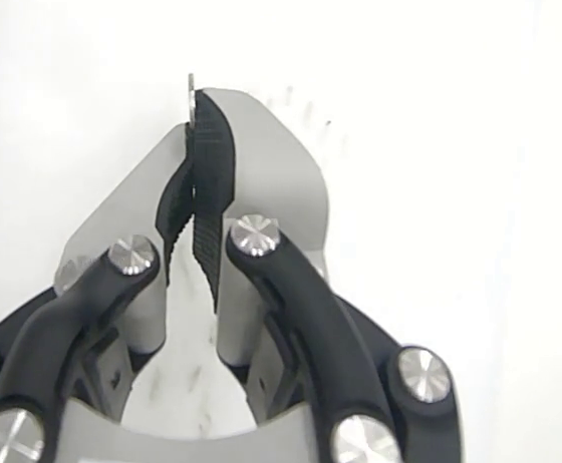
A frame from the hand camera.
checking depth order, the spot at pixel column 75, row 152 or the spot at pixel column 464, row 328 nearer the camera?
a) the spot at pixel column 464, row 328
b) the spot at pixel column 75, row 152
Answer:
b
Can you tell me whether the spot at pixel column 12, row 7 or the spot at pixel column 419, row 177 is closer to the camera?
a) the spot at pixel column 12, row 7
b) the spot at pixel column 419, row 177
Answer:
a
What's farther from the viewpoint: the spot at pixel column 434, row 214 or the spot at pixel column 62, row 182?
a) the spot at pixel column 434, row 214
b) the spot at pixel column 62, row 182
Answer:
a
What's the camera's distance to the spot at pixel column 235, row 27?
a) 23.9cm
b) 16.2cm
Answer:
a
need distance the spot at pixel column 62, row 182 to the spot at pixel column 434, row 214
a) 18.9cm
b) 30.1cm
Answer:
a
